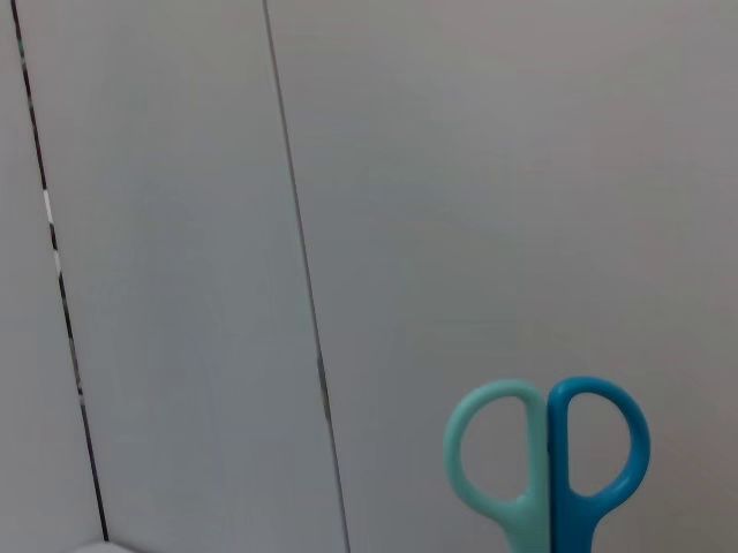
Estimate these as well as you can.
The depth of the surface at (219,233) exceeds that of the surface at (567,180) by 21.0 centimeters.
The distance from the camera to the surface at (477,175) comes out to 38.9 centimeters.
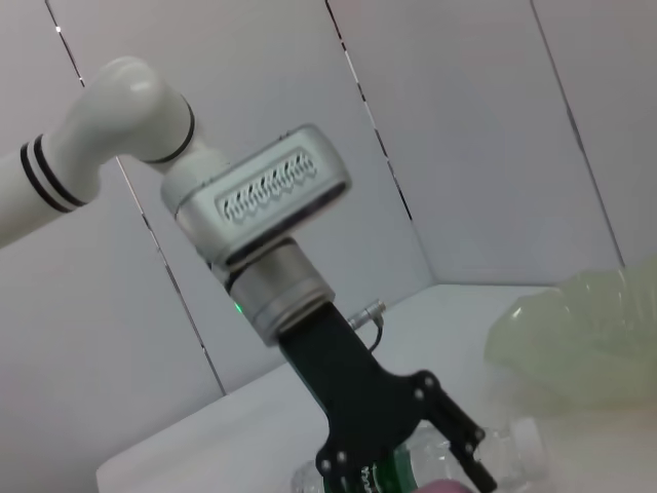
The depth of the surface at (324,277) exceeds that of the surface at (420,343) by 20.3 centimeters.
The distance from the camera to the surface at (321,268) comes out to 101.7 centimeters.
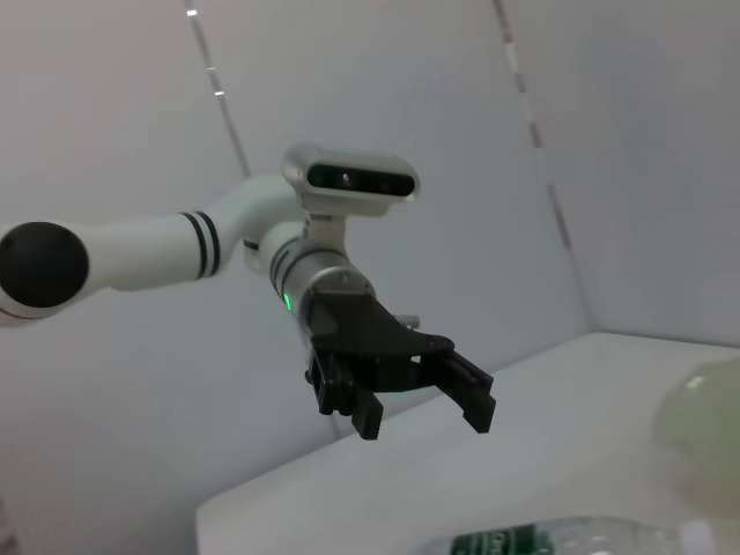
The distance from the camera to the surface at (401,238) comes out to 97.2 centimeters.
